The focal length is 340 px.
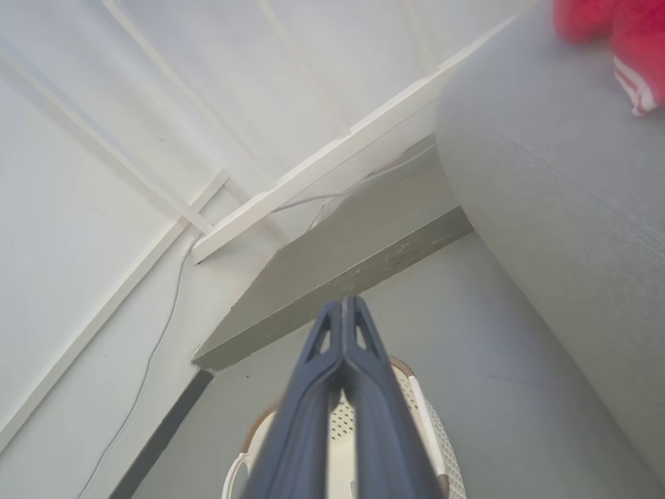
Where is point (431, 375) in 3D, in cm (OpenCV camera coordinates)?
(15.6, 20.0, 52.8)

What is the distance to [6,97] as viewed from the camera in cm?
59.4

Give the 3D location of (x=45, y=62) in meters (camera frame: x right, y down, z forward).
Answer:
(-0.545, -0.356, 0.619)

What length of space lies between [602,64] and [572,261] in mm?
129

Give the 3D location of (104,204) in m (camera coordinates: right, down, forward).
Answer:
(-0.478, -0.094, 0.704)

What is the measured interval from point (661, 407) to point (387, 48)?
82.9cm

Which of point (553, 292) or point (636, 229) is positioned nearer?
point (636, 229)

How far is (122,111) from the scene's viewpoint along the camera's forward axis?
0.708m

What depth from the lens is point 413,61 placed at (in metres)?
0.790

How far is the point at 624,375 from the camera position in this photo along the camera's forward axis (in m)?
0.187

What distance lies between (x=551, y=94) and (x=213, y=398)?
0.879 metres

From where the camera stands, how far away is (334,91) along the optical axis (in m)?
0.835

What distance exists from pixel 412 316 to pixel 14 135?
810 mm

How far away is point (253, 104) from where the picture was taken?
0.840 m

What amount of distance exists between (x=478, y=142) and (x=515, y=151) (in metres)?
0.059

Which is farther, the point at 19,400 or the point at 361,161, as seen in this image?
the point at 361,161

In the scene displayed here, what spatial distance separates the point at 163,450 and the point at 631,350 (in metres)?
0.956

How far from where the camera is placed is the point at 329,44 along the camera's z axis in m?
0.773

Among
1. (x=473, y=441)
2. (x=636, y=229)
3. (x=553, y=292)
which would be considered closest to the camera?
(x=636, y=229)

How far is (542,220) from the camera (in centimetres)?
22.6

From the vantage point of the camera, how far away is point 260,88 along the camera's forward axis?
82.2 centimetres

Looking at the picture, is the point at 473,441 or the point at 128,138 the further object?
the point at 128,138

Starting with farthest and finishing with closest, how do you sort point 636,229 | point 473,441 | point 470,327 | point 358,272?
point 358,272 → point 470,327 → point 473,441 → point 636,229
